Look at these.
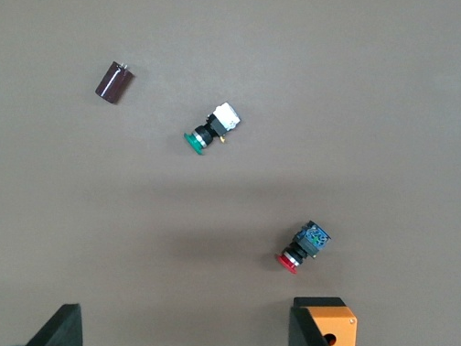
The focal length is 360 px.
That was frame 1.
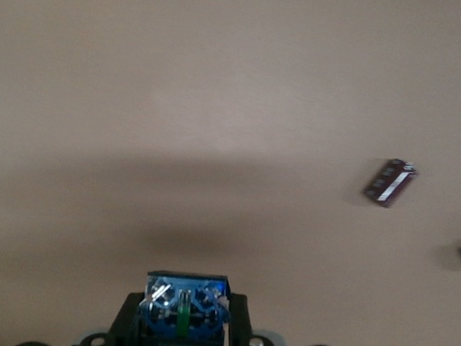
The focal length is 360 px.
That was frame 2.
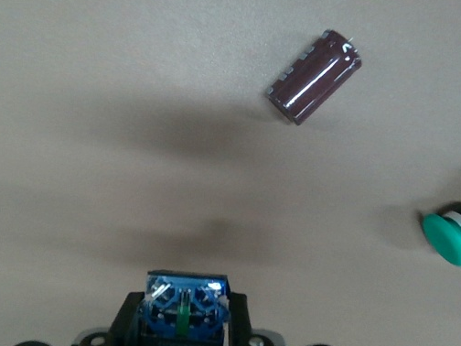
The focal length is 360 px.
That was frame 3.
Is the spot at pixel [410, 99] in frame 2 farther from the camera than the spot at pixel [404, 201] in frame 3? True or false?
True.
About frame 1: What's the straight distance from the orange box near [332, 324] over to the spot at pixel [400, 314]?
0.143 m.
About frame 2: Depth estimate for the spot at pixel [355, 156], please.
0.419 m.
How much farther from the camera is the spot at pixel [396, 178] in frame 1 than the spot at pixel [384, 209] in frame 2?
0.118 m.
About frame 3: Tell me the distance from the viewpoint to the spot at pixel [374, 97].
0.235 m.
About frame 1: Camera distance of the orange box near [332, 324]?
0.508 m.
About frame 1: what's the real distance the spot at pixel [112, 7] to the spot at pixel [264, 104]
0.253 m.
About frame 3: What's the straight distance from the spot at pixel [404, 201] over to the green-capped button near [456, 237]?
0.038 m.
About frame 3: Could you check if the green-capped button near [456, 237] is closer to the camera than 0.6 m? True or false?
True.
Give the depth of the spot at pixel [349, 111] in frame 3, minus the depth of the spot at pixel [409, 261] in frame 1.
-0.327 m.
